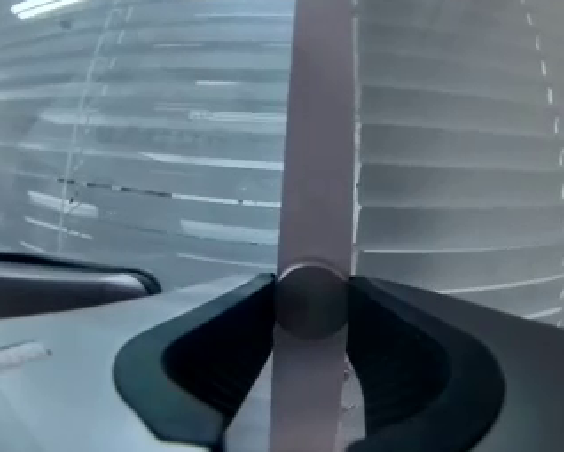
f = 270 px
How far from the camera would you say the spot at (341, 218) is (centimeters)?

11.0 centimeters

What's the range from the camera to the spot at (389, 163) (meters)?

0.135 meters

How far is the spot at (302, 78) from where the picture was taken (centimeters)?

10.1 centimeters

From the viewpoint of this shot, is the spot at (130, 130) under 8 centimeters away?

No

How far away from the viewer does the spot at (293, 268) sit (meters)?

0.112 meters

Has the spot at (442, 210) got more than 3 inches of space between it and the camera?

Yes

